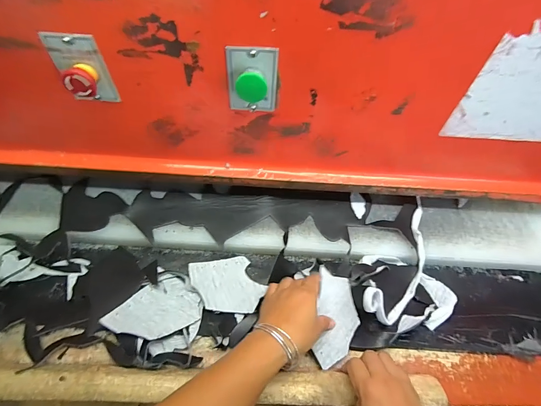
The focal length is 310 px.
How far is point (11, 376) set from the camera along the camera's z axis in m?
0.39

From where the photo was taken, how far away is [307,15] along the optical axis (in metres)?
0.32

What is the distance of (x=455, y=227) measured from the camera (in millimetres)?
558

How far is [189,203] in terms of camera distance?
0.56 metres

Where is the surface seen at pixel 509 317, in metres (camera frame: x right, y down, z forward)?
(0.387, 0.185, 0.489)

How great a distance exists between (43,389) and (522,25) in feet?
2.25

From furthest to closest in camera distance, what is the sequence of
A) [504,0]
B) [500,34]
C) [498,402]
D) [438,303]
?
[438,303]
[498,402]
[500,34]
[504,0]

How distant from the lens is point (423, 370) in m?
0.44

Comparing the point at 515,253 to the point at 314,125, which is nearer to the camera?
the point at 314,125

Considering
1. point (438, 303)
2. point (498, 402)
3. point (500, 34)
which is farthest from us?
point (438, 303)

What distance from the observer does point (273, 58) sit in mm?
360

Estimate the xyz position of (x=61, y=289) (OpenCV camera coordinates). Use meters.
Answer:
(-0.331, 0.138, 0.489)

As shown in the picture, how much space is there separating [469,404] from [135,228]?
1.868 feet

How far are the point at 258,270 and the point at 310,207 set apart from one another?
0.15 meters

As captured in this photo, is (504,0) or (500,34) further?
(500,34)

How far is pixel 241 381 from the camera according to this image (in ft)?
1.08

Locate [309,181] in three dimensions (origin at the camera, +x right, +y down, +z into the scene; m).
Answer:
(0.067, -0.037, 0.526)

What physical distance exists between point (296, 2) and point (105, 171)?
17.16 inches

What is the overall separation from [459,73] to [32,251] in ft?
2.29

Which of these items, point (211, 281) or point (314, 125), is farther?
point (211, 281)

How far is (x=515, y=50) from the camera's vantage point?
1.119ft

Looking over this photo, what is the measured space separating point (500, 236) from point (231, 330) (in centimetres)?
50.4

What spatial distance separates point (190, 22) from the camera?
1.088ft
